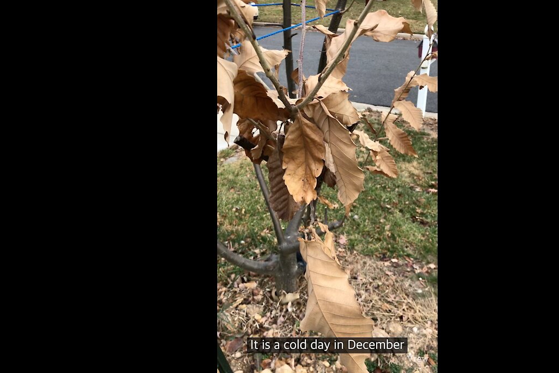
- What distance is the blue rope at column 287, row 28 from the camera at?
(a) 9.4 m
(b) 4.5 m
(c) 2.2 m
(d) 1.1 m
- c
